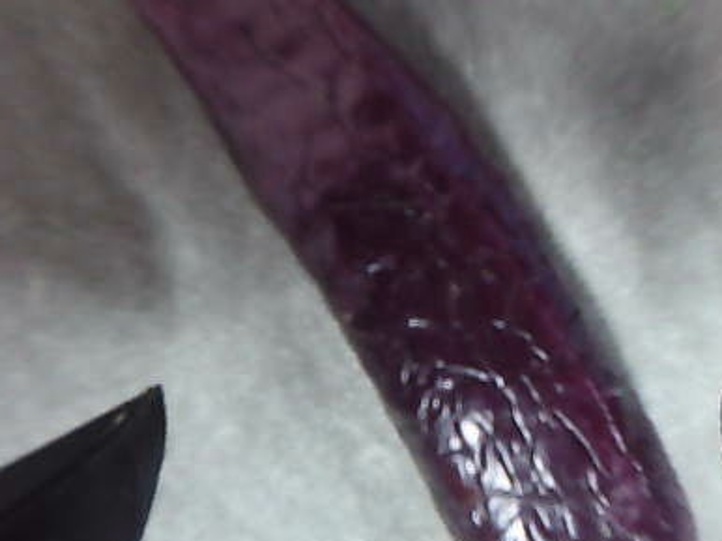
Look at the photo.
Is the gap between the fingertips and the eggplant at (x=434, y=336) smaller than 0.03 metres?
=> yes
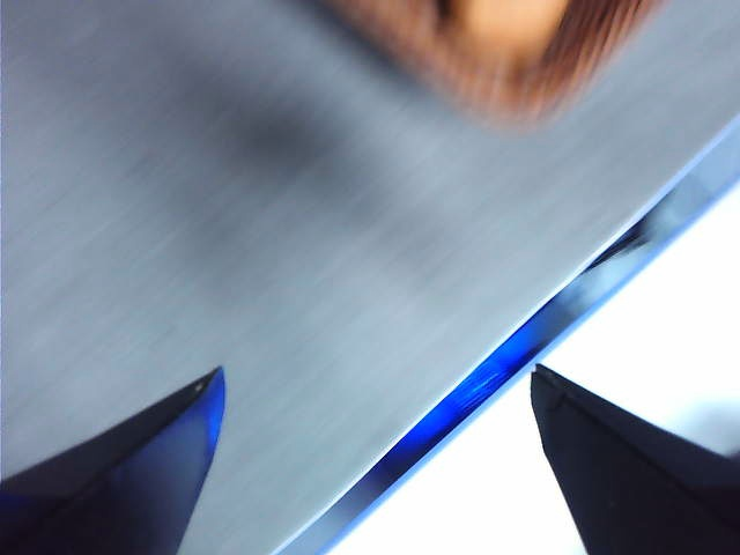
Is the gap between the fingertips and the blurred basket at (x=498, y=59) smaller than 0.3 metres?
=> yes
